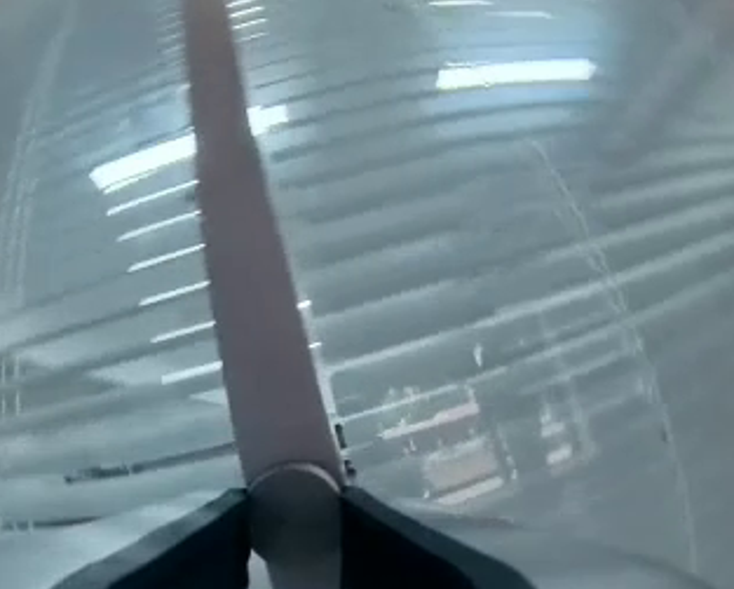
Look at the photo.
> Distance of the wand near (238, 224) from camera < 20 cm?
Yes.
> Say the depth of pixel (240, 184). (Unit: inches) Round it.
Looks like 5 in.
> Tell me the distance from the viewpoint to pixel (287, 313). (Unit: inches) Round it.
Around 5 in.
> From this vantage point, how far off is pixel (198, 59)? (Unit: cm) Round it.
About 17 cm from the camera.
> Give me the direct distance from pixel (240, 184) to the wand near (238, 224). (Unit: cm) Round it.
They're about 2 cm apart.
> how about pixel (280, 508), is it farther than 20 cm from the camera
No.
